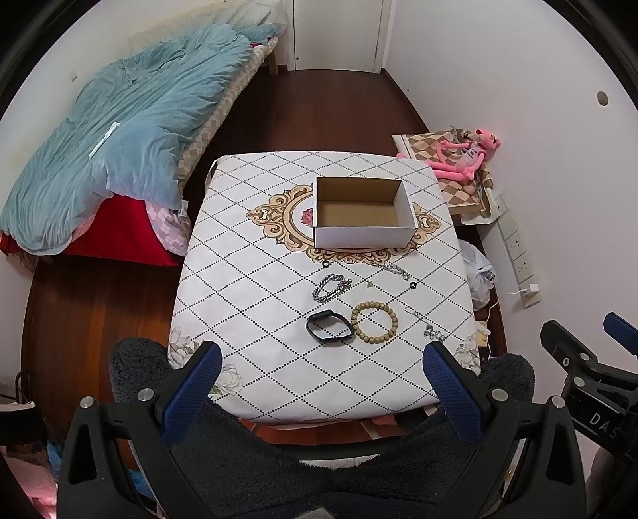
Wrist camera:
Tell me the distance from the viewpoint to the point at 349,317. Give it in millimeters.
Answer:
Approximately 403 millimeters.
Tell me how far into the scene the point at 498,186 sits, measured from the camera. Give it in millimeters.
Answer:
Approximately 748 millimeters.
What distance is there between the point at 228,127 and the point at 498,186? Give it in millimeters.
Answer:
Approximately 1583 millimeters.
